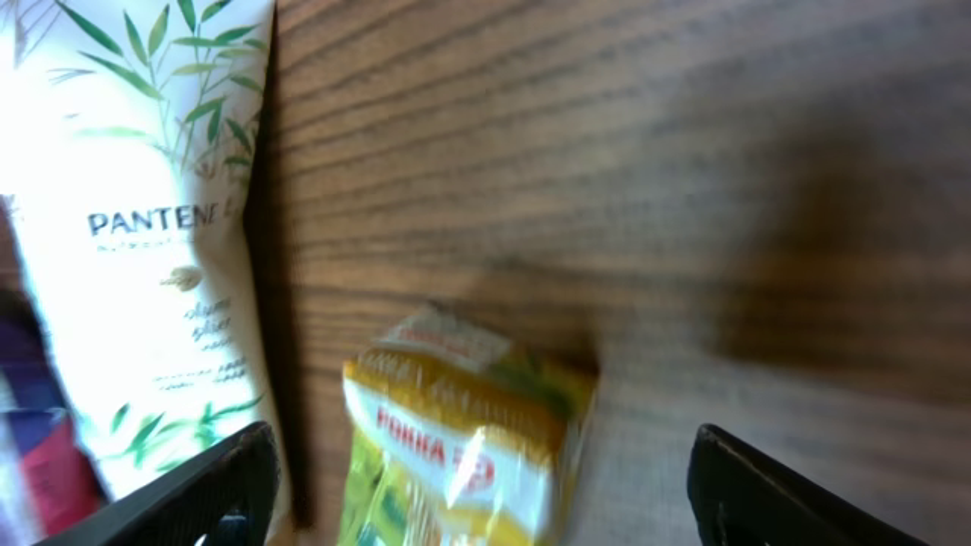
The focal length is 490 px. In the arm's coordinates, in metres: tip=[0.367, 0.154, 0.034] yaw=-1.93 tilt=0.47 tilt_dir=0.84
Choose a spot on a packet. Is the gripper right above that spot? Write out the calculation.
Packet: at (471, 408)
Where the gripper would land: (494, 432)
Gap right in the image: about -0.007 m
Gap up in the image: about 0.002 m
Image right, in the arm's axes = (cos(yaw), sin(yaw)) = (cos(-1.93), sin(-1.93)) = (-0.352, -0.936)
Image up, in the arm's axes = (-sin(yaw), cos(yaw)) = (0.936, -0.352)
Move = gap right * image right + gap up * image up = -0.007 * (-0.352, -0.936) + 0.002 * (0.936, -0.352) = (0.004, 0.006) m
Goal = tip + move = (0.367, 0.154) + (0.004, 0.006) = (0.371, 0.160) m
Length of the move = sqrt(0.004^2 + 0.006^2) = 0.007 m
Lined up (within 0.02 m)? 0.007 < 0.02, so yes
